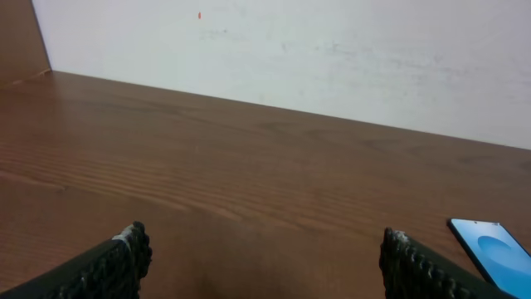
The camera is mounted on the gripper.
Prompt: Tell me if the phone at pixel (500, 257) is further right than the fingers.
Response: Yes

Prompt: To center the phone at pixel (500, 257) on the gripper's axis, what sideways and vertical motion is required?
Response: 0.274m to the right / 0.180m down

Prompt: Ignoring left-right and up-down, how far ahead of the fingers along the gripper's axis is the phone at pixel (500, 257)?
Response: 0.156m

